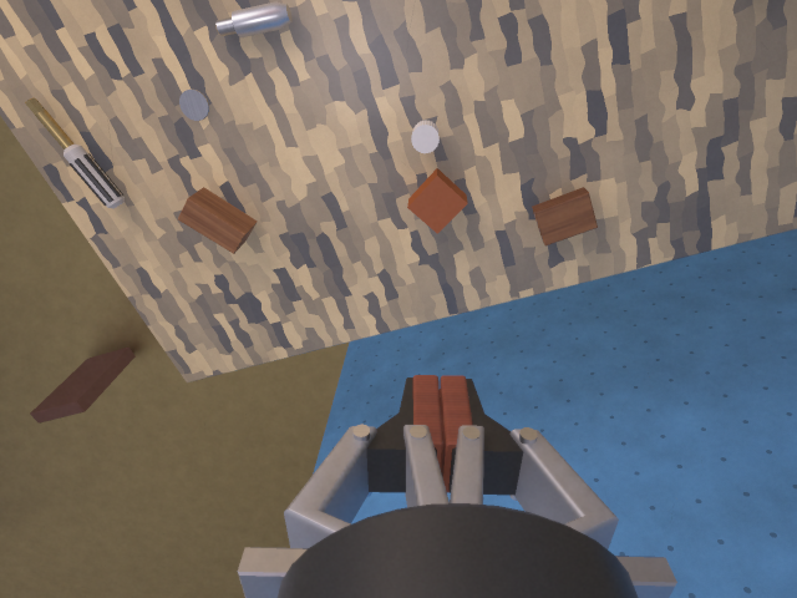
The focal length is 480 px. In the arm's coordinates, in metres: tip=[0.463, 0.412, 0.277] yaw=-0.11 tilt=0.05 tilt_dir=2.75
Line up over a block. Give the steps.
Block: pixel (437, 201)
Going straight down, the gripper lands at: (437, 190)
Error right in the picture ≈ 0.001 m
Error up in the picture ≈ -0.008 m
Picture right, in the arm's axes = (cos(yaw), sin(yaw)) = (cos(-0.11), sin(-0.11)) = (0.994, -0.110)
Picture up, in the arm's axes = (-sin(yaw), cos(yaw)) = (0.110, 0.994)
Move = error right × picture right + error up × picture up = 0.001 × (0.994, -0.110) + (-0.008) × (0.110, 0.994) = (0.000, -0.008) m
Target = tip + move = (0.463, 0.412) + (0.000, -0.008) = (0.463, 0.404) m
Distance to move = √(0.000² + (-0.008)²) = 0.008 m
Lined up before the move (within 0.02 m)? 0.008 < 0.02, so yes
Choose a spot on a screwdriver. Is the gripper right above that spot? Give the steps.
Screwdriver: pixel (80, 160)
Going straight down, the gripper lands at: (437, 190)
Error right in the picture ≈ -0.272 m
Error up in the picture ≈ 0.016 m
Picture right, in the arm's axes = (cos(yaw), sin(yaw)) = (cos(-0.11), sin(-0.11)) = (0.994, -0.110)
Picture up, in the arm's axes = (-sin(yaw), cos(yaw)) = (0.110, 0.994)
Move = error right × picture right + error up × picture up = -0.272 × (0.994, -0.110) + 0.016 × (0.110, 0.994) = (-0.269, 0.046) m
Target = tip + move = (0.463, 0.412) + (-0.269, 0.046) = (0.194, 0.458) m
Distance to move = √((-0.269)² + 0.046²) = 0.273 m
Lined up (within 0.02 m)? 0.273 ≥ 0.02, so no
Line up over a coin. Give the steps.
Coin: pixel (194, 105)
Going straight down, the gripper lands at: (437, 190)
Error right in the picture ≈ -0.180 m
Error up in the picture ≈ 0.055 m
Picture right, in the arm's axes = (cos(yaw), sin(yaw)) = (cos(-0.11), sin(-0.11)) = (0.994, -0.110)
Picture up, in the arm's axes = (-sin(yaw), cos(yaw)) = (0.110, 0.994)
Move = error right × picture right + error up × picture up = -0.180 × (0.994, -0.110) + 0.055 × (0.110, 0.994) = (-0.173, 0.074) m
Target = tip + move = (0.463, 0.412) + (-0.173, 0.074) = (0.290, 0.486) m
Distance to move = √((-0.173)² + 0.074²) = 0.188 m
Lined up before the move (within 0.02 m)? 0.188 ≥ 0.02, so no
